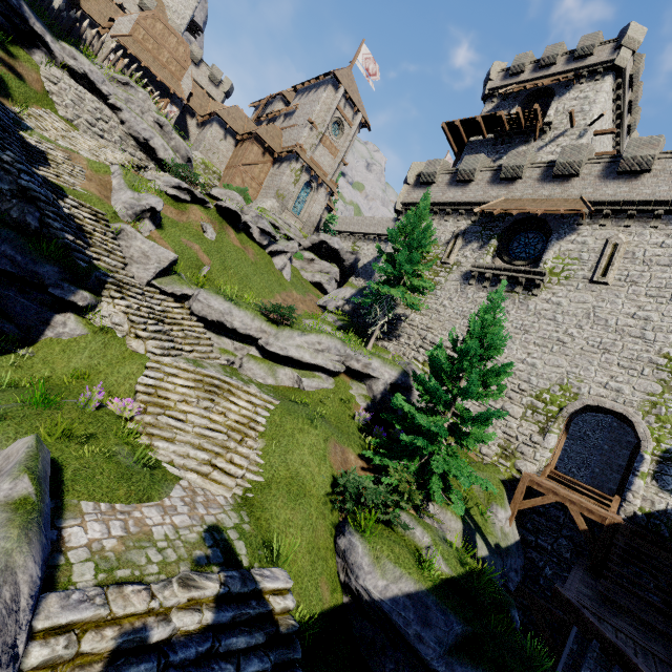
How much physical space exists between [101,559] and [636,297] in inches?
833

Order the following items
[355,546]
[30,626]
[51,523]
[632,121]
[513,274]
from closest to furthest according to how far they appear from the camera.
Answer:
[30,626]
[51,523]
[355,546]
[513,274]
[632,121]

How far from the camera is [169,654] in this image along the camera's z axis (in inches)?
178

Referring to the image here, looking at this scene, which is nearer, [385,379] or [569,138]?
[385,379]

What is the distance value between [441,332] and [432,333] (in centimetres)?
58

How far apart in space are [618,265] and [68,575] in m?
22.3

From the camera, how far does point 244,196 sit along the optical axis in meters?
23.8

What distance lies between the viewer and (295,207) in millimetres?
35156

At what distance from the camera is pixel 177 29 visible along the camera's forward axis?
133 feet

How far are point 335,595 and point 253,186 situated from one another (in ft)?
115

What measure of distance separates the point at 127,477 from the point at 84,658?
3.39 meters

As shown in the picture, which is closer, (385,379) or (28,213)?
(28,213)

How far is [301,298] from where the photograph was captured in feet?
84.0

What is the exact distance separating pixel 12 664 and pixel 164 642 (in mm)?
1852

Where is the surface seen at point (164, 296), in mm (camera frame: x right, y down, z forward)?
(-7013, -1609, 13727)

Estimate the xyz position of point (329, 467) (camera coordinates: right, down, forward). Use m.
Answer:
(-0.20, 3.95, 10.06)

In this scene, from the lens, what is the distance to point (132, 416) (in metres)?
8.70

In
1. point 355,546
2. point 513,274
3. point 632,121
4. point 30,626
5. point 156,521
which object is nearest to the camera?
point 30,626

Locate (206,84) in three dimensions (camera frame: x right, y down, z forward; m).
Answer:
(-17.17, -33.31, 44.50)

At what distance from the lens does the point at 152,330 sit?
37.4 feet

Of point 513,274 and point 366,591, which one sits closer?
point 366,591

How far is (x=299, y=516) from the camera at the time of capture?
27.9 ft

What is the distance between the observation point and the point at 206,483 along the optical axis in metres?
8.27
